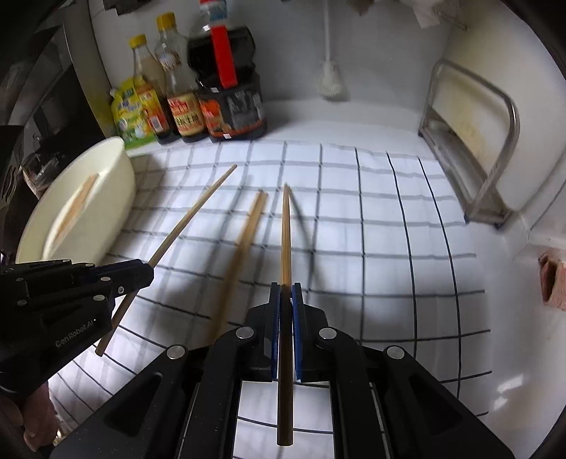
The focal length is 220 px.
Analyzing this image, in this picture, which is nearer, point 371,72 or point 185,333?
point 185,333

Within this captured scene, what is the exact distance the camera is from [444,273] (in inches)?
6.41

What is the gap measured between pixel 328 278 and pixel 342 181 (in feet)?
0.396

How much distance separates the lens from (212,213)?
0.782 feet

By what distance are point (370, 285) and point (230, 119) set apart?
28.5 cm

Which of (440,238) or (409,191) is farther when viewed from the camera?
(409,191)

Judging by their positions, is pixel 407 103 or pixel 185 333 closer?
pixel 185 333

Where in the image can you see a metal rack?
(474, 155)

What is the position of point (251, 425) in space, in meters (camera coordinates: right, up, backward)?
(-0.025, -0.140, -0.120)

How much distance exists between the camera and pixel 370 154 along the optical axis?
259 mm

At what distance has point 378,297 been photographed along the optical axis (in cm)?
16.8

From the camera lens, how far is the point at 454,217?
0.619 ft

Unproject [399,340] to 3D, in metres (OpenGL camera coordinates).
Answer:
(0.093, -0.080, -0.144)

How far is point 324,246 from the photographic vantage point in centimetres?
20.3

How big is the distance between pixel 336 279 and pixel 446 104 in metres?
0.324

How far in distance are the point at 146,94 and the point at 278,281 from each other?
1.271 ft

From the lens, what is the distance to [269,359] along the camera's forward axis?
0.222ft

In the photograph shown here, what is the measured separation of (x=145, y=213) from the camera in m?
0.254
